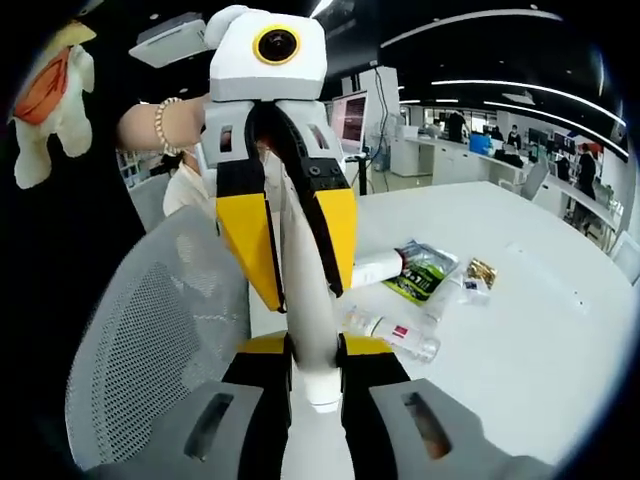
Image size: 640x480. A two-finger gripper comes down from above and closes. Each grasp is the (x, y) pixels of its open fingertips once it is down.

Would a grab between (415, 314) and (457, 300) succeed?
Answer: No

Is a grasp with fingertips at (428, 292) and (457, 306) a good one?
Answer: Yes

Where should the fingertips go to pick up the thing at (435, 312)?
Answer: [[429, 288], [460, 305]]

